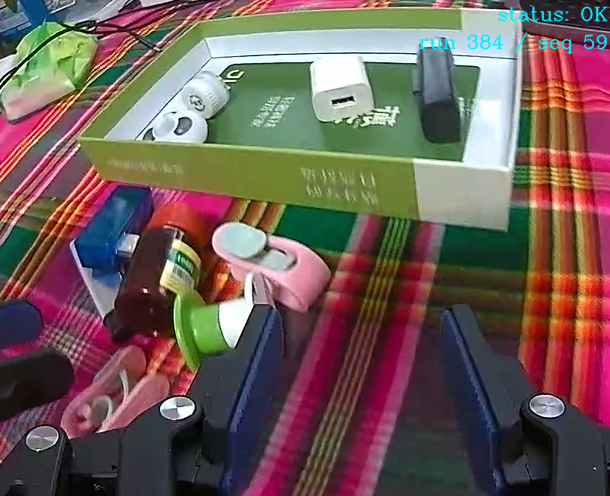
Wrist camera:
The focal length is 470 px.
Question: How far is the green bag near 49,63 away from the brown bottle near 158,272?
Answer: Approx. 33 cm

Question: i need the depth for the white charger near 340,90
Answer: Approx. 24 cm

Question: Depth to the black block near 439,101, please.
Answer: Approx. 20 cm

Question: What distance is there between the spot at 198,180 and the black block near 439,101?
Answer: Approx. 13 cm

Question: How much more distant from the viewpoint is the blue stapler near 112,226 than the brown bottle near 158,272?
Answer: Approx. 4 cm

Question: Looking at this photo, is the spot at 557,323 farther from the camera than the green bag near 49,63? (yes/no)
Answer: No

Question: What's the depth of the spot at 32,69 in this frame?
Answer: Approx. 37 cm

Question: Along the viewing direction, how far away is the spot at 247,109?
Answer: Approx. 29 cm

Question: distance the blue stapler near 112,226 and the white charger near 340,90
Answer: Approx. 14 cm

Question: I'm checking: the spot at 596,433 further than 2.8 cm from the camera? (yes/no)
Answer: Yes

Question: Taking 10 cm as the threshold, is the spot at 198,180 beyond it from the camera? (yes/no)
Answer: Yes

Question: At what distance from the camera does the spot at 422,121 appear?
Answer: Approx. 22 cm

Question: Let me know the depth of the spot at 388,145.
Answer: Approx. 23 cm

